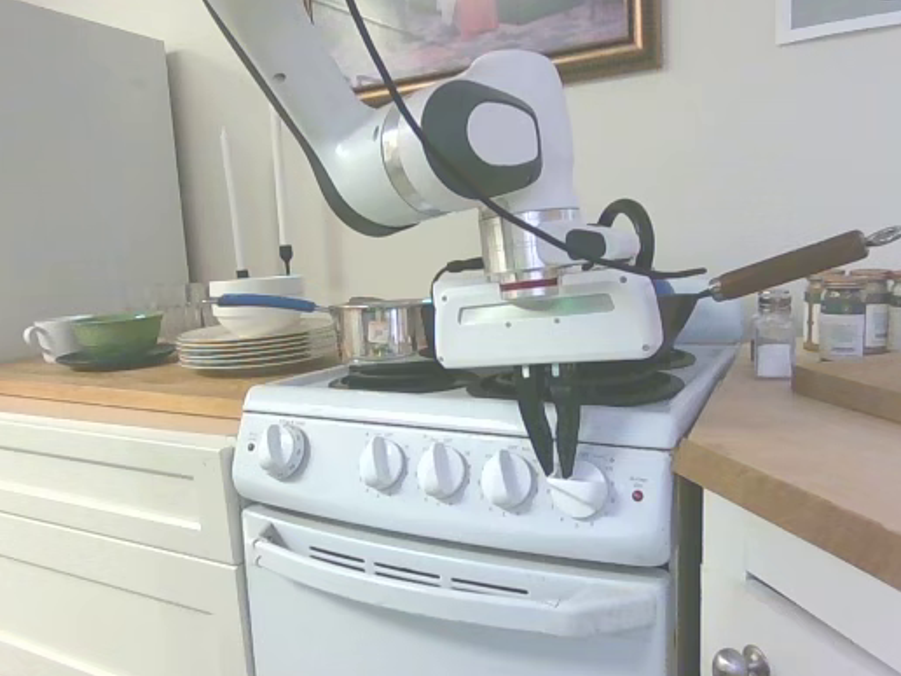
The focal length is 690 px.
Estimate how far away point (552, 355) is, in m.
0.573
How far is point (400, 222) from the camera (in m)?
0.551
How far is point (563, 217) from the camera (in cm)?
55.1
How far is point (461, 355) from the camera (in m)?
0.615
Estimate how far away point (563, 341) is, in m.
0.566
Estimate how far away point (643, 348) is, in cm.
53.5
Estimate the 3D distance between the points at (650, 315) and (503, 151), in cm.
16.8
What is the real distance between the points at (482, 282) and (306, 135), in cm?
18.7
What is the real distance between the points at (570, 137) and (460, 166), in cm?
13.4
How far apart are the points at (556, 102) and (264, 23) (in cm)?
22.6
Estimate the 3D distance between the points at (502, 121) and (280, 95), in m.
0.170
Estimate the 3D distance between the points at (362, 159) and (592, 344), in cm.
23.1
